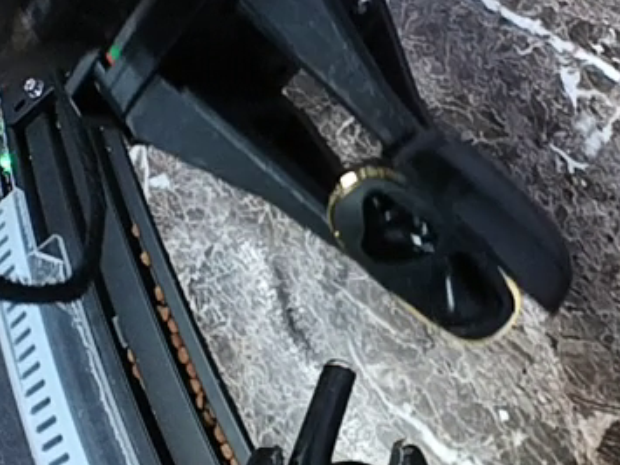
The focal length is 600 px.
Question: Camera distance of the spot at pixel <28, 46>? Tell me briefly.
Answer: Around 0.101 meters.

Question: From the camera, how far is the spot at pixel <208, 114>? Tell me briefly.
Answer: 0.149 meters or so.

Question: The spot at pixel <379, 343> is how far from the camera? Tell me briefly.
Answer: I'd say 0.242 meters.

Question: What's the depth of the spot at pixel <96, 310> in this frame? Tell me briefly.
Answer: Its depth is about 0.303 meters.

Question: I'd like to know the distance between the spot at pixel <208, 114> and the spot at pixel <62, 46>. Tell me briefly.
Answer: Estimated: 0.046 meters.

